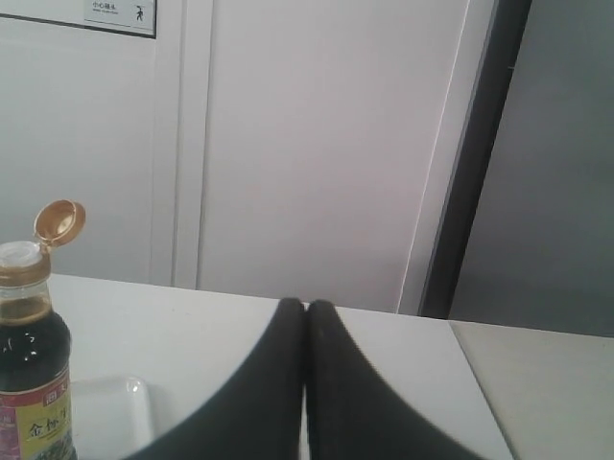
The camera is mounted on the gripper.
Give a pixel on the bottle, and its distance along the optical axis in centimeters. (34,379), 36.4cm
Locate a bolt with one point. I don't see a bolt.
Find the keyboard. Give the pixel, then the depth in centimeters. The camera can't see the keyboard from here.
